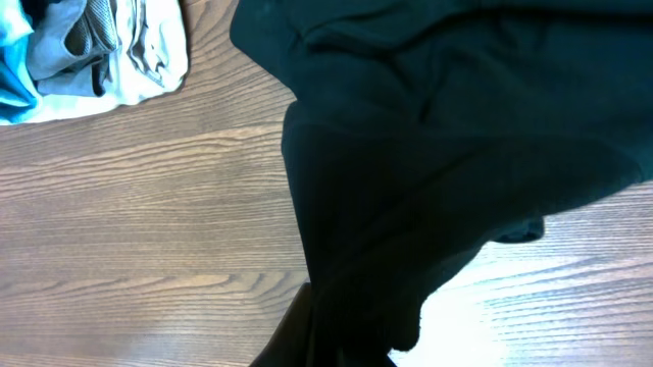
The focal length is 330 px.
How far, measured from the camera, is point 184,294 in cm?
40.7

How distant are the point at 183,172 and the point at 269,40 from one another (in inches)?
6.85

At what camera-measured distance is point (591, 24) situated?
0.776 ft

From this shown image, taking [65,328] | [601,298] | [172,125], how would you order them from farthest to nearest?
1. [65,328]
2. [172,125]
3. [601,298]

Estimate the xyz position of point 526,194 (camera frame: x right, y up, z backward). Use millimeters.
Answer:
(159, -8, -263)

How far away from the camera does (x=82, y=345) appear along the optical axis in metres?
0.476

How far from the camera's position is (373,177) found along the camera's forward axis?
0.275 meters

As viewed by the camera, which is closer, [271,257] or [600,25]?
[600,25]

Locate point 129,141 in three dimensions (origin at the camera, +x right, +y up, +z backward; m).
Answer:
(-0.226, 0.049, -0.374)

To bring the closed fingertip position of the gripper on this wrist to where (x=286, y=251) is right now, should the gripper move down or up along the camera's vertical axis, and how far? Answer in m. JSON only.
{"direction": "down", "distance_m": 0.039}

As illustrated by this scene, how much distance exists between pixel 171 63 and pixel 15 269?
40.9cm

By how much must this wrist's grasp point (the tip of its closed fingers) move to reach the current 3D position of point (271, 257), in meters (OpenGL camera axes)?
(-0.061, -0.047, -0.269)

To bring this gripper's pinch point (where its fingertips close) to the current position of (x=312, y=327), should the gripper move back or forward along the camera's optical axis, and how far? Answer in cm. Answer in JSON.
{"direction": "back", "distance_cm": 2.5}

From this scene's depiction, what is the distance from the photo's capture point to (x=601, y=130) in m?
0.247

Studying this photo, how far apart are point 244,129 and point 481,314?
11.73 inches

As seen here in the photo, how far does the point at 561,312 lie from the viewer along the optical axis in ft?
0.997

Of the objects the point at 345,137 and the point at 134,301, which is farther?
the point at 134,301

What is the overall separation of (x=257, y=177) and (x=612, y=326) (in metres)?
0.360

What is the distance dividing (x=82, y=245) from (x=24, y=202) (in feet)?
0.321

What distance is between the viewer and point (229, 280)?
1.265 feet

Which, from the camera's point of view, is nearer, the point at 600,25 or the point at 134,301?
the point at 600,25

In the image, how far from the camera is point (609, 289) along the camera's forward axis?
28.9cm

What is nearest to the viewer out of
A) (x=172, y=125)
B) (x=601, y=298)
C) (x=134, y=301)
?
(x=601, y=298)

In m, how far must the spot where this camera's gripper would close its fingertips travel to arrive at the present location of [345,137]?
0.200

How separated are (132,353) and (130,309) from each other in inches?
2.86

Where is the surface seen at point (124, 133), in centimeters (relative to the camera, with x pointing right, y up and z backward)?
(-23.0, 5.8, -37.2)

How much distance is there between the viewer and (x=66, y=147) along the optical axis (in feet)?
1.303
